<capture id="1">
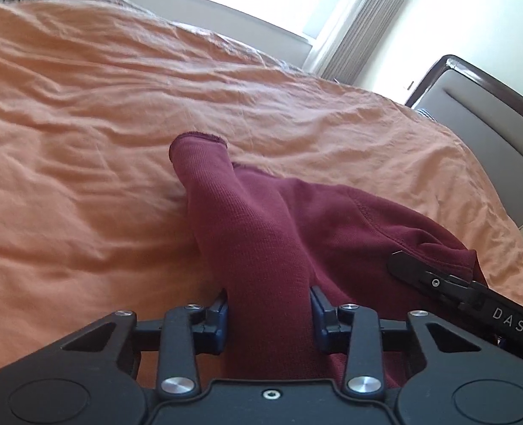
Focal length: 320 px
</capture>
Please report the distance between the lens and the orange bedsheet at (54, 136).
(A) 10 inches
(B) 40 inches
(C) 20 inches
A
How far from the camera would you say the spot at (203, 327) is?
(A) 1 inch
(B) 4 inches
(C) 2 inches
B
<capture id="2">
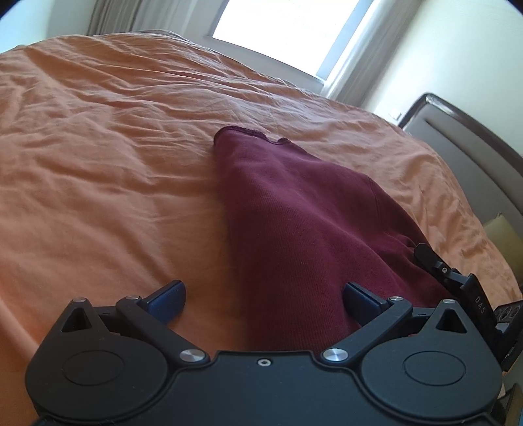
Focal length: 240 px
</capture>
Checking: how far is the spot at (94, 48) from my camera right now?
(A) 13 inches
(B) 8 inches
A
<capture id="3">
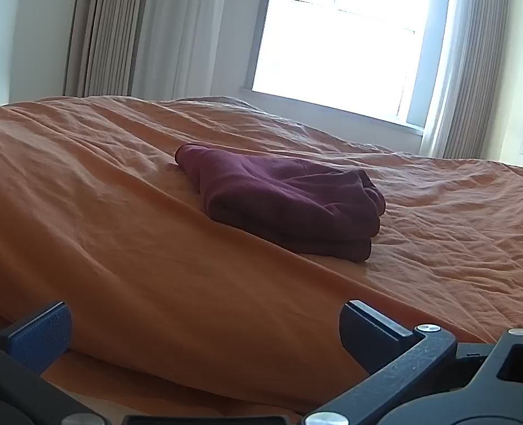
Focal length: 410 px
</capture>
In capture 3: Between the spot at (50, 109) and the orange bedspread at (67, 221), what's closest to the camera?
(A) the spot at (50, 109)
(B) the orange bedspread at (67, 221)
B
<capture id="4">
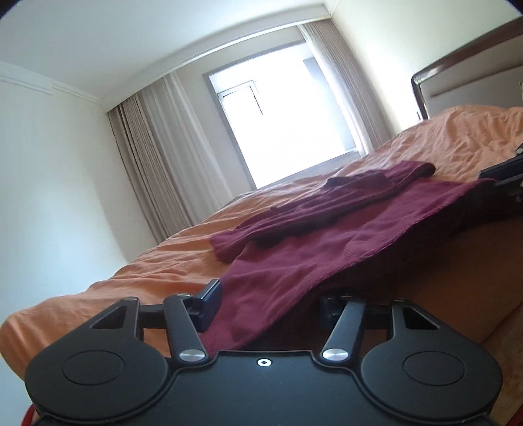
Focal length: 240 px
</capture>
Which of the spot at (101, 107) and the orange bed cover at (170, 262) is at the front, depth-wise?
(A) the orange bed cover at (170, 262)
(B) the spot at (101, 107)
A
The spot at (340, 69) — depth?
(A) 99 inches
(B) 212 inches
A
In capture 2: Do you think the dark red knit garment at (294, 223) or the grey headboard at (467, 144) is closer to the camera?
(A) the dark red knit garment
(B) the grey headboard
A
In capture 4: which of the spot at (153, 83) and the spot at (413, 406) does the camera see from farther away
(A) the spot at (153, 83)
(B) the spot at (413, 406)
A
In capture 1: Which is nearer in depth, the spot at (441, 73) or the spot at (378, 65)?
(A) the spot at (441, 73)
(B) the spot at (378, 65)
A
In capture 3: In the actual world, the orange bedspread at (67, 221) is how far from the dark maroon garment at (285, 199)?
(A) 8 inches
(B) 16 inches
A
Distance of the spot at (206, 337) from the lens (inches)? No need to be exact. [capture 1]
4 inches
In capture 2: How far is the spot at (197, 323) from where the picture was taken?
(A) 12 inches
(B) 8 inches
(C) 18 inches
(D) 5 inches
D
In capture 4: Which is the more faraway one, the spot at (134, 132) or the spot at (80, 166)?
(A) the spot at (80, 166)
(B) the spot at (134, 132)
B
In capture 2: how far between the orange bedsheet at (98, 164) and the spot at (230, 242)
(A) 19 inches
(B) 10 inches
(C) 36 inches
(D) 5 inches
D
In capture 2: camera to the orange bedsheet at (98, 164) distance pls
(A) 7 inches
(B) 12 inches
A
